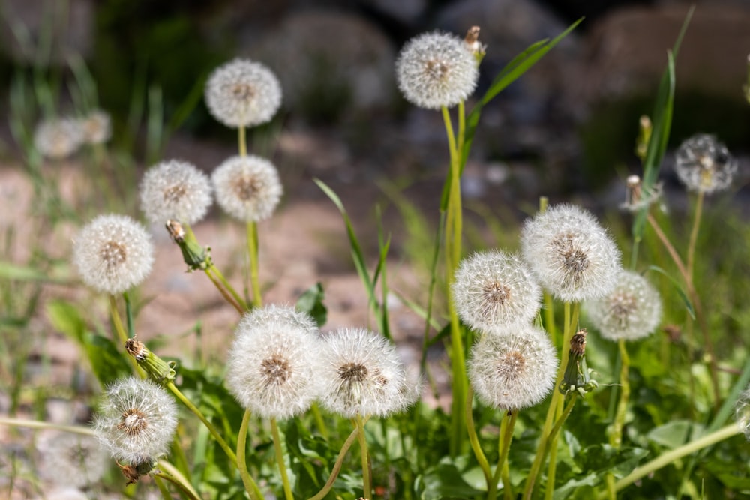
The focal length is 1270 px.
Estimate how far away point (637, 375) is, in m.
0.717
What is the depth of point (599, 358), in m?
0.760
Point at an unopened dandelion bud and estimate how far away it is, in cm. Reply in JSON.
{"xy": [577, 367], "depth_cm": 52.5}
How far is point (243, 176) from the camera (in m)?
0.657
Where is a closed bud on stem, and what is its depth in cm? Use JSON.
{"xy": [189, 246], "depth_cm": 58.4}
